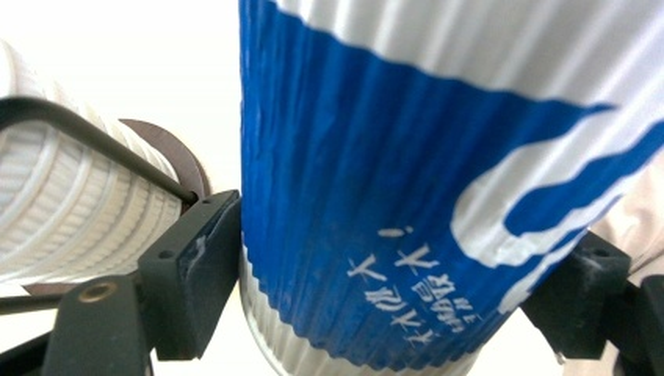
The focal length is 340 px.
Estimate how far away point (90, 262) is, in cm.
13.4
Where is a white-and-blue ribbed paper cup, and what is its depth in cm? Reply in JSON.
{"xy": [453, 121], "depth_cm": 4.1}
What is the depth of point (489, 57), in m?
0.04
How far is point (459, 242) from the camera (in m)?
0.05
